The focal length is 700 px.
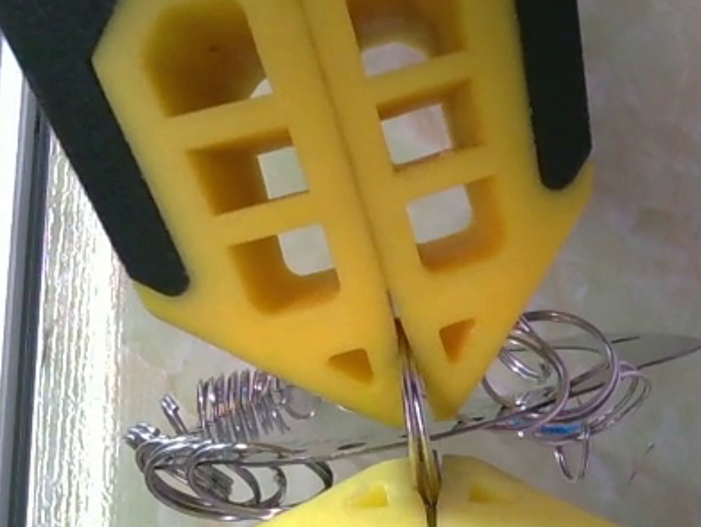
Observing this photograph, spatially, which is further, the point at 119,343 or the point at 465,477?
the point at 119,343

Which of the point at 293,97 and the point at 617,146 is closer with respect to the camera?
the point at 293,97

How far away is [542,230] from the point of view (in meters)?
0.079

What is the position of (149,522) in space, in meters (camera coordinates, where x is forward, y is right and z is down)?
(0.258, -0.070, 0.091)

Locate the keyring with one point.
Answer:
(415, 414)

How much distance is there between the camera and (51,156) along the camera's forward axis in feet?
0.924

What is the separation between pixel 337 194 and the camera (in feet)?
0.245

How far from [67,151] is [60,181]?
0.226 metres

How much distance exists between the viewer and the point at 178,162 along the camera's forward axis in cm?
7.1

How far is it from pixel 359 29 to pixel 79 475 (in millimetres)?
232

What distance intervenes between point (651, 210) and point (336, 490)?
0.785 feet

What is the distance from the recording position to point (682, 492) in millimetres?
262

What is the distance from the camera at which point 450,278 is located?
0.081m

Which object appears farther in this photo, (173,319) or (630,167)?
(630,167)

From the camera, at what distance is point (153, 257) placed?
77 millimetres

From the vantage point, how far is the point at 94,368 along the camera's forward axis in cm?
26.7

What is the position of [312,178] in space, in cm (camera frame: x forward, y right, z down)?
(7.4, -0.4, -0.9)
